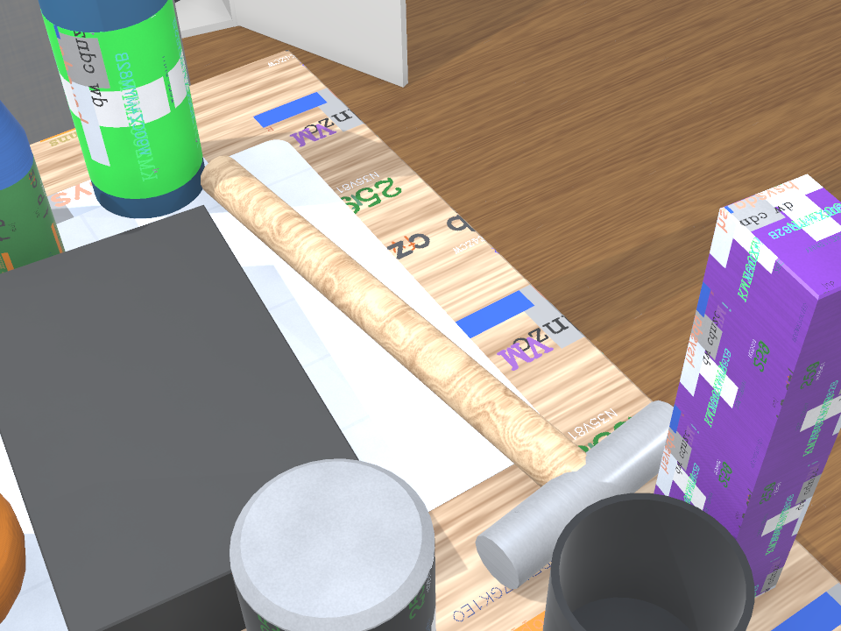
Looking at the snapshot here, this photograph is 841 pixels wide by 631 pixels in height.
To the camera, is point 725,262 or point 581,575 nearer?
point 725,262

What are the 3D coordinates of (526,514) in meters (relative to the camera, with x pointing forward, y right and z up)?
(0.481, 0.045, -0.084)

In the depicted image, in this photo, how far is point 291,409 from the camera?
1.628 ft

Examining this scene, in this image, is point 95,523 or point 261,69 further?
point 261,69

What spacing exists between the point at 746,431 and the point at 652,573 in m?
0.10

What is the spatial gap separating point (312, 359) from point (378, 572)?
234mm

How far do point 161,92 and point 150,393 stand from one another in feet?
0.60

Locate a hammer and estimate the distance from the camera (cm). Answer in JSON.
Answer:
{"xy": [458, 386], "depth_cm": 53.4}

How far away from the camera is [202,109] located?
28.49 inches

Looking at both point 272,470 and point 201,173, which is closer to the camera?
point 272,470

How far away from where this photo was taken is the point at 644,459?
0.50m

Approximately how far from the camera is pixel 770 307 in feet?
1.17

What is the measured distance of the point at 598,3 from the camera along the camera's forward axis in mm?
1992

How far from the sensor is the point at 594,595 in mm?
474

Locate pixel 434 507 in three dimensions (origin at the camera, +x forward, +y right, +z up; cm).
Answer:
(51.5, 0.6, -8.7)

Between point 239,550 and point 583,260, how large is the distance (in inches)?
48.41

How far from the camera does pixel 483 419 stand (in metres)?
0.53

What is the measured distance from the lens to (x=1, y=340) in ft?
1.73
